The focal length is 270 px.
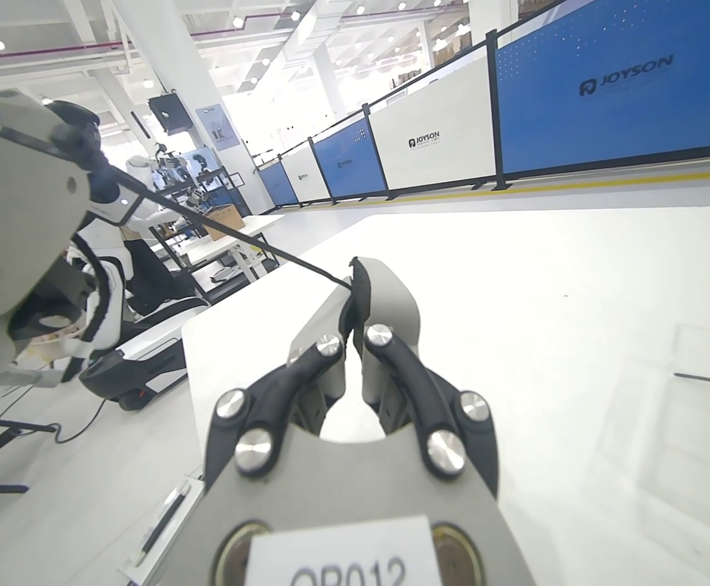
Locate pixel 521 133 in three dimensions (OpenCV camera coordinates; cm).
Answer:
(123.4, -110.9, 191.4)

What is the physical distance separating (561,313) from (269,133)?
6.362 m

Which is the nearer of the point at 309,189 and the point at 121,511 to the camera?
the point at 121,511

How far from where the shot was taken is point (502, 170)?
2.153m

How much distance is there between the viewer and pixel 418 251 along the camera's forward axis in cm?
46.1

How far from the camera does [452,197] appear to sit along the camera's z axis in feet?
7.862

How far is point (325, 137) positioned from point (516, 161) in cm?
234.0

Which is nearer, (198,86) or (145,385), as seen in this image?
(145,385)

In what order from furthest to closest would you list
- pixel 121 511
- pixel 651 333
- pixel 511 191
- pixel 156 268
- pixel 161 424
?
pixel 511 191, pixel 156 268, pixel 161 424, pixel 121 511, pixel 651 333

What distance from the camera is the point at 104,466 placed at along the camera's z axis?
118.2 cm

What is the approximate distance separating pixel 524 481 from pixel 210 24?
23.897ft

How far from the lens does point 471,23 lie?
19.151 ft

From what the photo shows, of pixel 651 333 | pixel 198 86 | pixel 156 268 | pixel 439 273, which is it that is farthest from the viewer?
pixel 198 86

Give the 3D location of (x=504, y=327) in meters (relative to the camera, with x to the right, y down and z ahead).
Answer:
(0.150, 0.050, 0.257)

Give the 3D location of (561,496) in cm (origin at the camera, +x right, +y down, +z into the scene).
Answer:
(11.5, 12.5, 14.2)

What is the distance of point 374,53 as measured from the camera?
17.314 ft

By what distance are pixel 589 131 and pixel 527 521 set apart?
2.351 metres

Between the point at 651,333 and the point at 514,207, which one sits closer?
the point at 651,333

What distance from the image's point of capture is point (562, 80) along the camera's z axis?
160.3 centimetres

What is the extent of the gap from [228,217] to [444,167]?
204.8 cm

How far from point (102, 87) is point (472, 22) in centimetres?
772.1

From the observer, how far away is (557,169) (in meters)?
1.887

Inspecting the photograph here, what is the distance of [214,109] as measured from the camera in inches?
169.40
